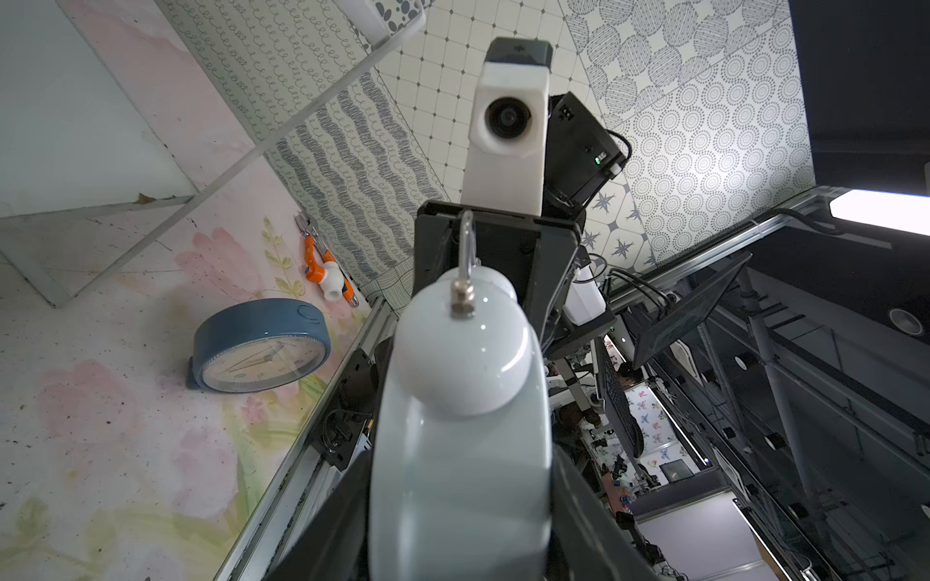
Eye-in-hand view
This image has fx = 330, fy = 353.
- claw tip to the blue clock at x=263, y=342 distance: 28.4 cm
